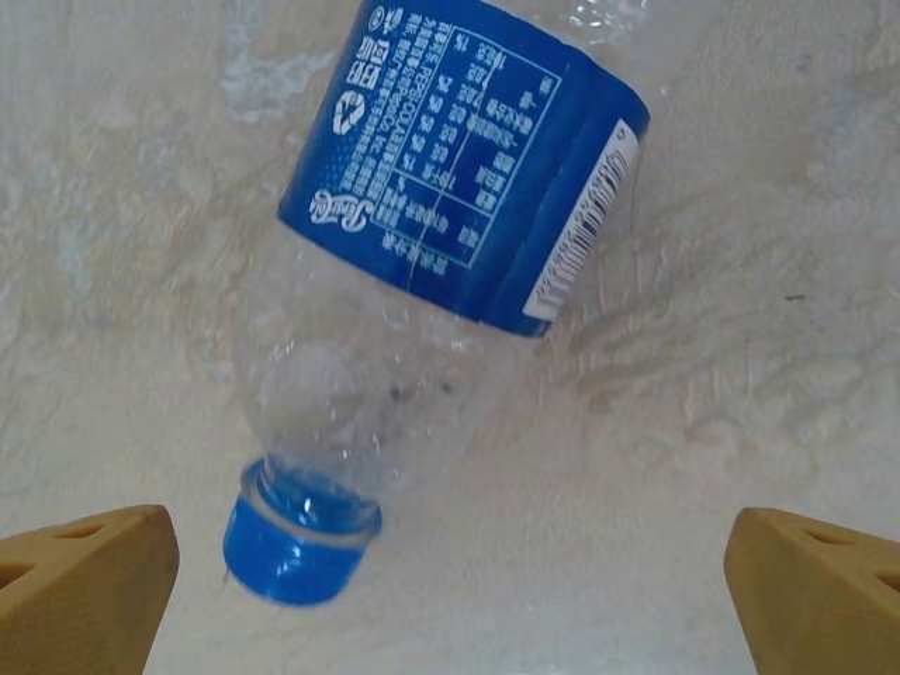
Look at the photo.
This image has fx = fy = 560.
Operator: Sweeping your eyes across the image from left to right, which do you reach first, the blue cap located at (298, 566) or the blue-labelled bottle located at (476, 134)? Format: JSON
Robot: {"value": "the blue cap"}
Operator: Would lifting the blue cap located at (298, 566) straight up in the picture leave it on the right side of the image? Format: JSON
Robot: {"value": "no"}
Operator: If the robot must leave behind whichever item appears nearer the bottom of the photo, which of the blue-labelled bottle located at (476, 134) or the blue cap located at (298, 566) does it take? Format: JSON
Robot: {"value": "the blue-labelled bottle"}
